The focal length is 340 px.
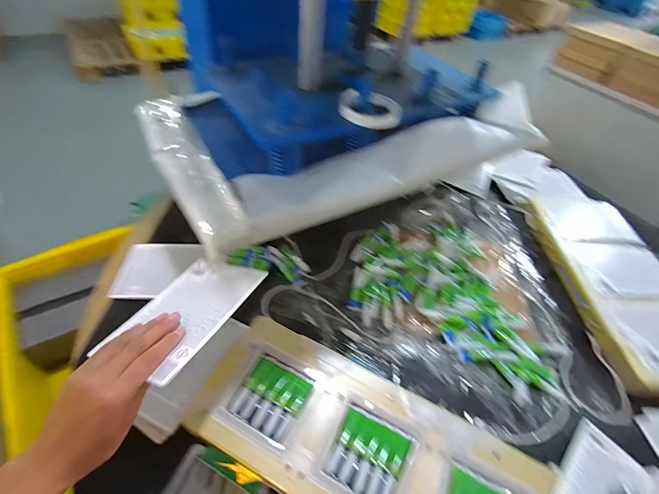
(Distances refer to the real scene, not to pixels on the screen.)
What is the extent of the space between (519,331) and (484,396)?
0.453ft

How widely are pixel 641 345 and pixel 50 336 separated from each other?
3.597 feet

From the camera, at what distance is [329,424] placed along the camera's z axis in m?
0.419

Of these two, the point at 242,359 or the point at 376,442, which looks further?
the point at 242,359

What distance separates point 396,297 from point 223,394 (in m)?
0.303

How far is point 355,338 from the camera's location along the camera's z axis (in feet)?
1.758

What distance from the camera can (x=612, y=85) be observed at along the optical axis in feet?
6.453

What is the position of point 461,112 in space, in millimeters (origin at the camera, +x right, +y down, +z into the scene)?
(261, -265, 678)

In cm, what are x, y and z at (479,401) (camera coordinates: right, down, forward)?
(21.4, 22.1, 48.9)

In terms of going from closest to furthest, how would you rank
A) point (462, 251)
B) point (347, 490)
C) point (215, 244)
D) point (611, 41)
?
point (347, 490), point (215, 244), point (462, 251), point (611, 41)

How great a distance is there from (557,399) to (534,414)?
47 millimetres

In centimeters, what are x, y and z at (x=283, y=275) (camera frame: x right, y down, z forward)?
(-7.9, 4.9, 59.8)

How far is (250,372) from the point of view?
1.484ft

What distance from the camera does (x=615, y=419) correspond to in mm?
498

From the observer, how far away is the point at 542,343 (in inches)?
21.96

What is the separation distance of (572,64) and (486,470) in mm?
2495

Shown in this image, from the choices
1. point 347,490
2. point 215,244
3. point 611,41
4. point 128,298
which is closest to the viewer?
point 347,490

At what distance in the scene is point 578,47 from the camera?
201.7cm

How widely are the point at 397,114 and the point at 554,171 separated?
0.579 metres

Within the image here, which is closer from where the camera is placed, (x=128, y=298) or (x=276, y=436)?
(x=276, y=436)

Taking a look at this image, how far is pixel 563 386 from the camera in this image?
0.512 meters

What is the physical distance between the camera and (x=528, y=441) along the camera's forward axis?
454 mm

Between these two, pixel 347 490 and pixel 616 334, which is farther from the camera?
pixel 616 334
